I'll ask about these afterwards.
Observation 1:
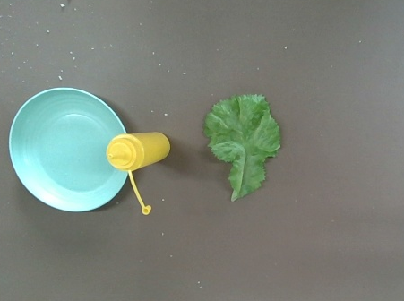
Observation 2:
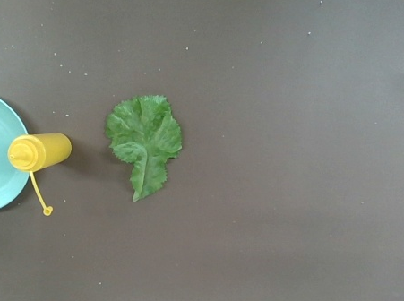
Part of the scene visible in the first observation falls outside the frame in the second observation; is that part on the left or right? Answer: left
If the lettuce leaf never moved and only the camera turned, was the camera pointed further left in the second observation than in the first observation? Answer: no
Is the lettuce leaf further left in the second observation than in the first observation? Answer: yes
